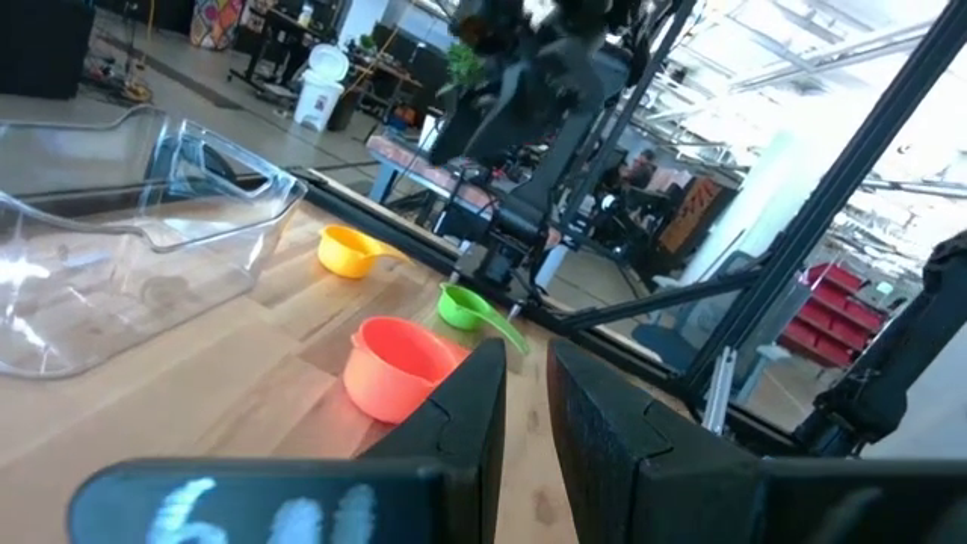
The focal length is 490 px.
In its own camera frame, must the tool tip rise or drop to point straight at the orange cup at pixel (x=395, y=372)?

down

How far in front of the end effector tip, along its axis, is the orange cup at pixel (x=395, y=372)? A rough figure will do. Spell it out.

twenty-two centimetres

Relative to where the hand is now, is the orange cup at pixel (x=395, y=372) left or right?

left

